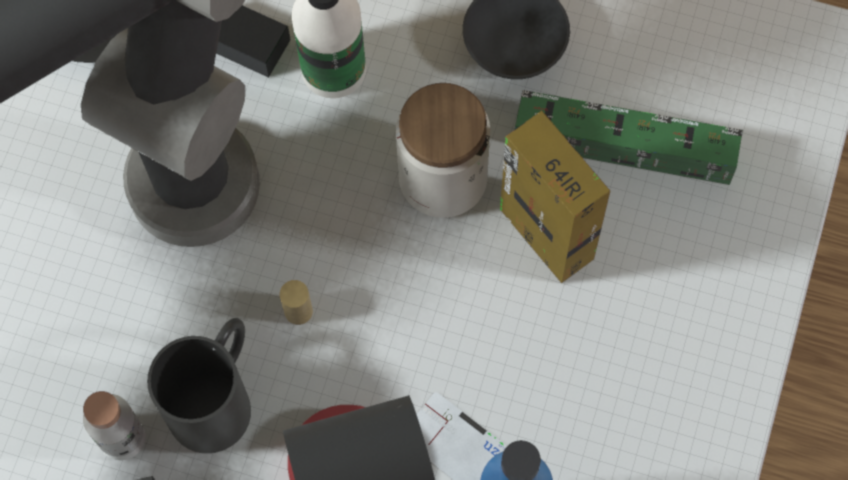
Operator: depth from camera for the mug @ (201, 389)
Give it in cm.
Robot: 161 cm from the camera.
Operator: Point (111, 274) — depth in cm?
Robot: The camera is 165 cm from point (111, 274).
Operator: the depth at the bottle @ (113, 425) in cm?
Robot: Depth: 151 cm.
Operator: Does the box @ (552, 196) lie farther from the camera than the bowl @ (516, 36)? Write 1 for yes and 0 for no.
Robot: 0
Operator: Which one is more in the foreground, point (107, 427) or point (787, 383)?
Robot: Point (107, 427), it seems.
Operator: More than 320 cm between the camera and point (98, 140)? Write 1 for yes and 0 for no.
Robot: 0
